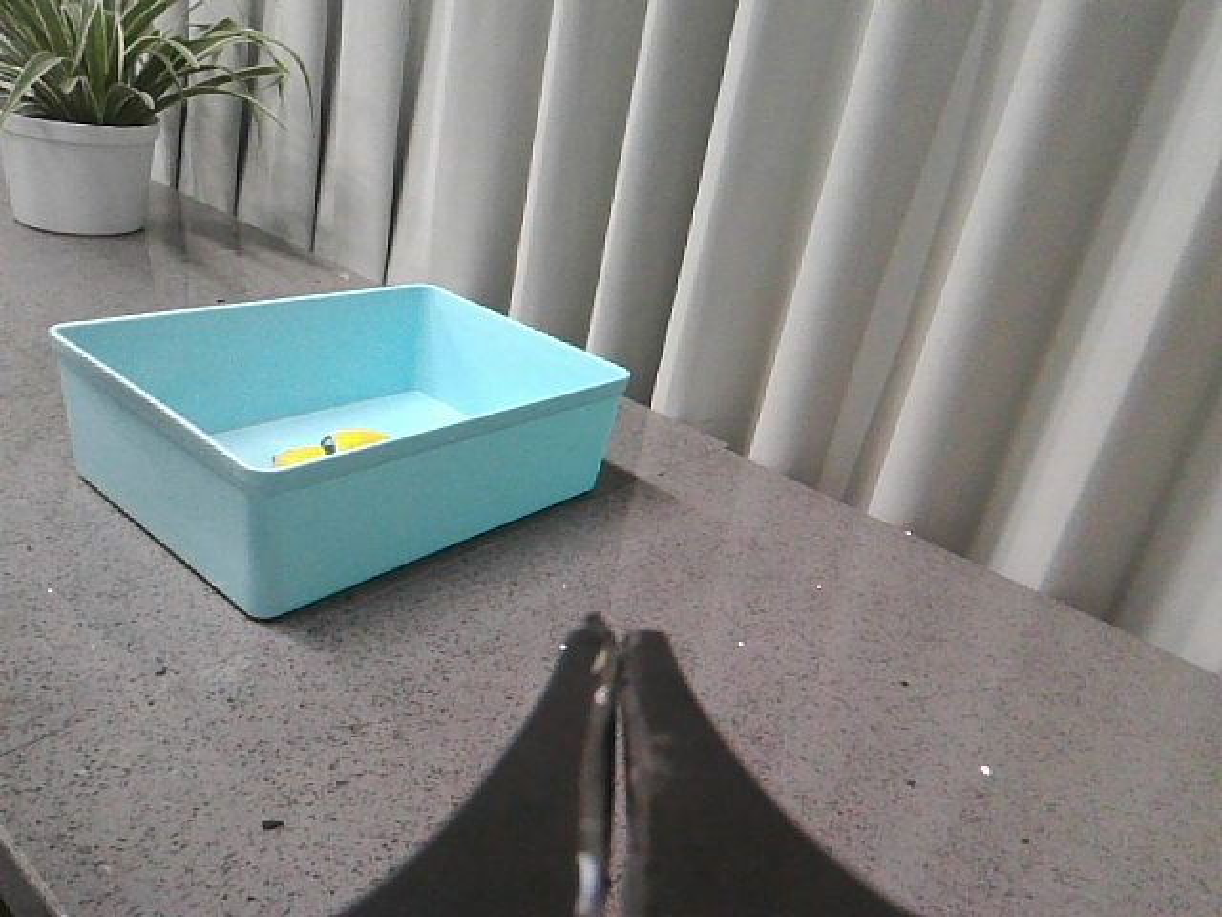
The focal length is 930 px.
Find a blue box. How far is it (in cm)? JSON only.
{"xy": [249, 524], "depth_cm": 49.8}
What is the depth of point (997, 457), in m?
0.762
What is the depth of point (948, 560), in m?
0.748
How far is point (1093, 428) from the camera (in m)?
0.685
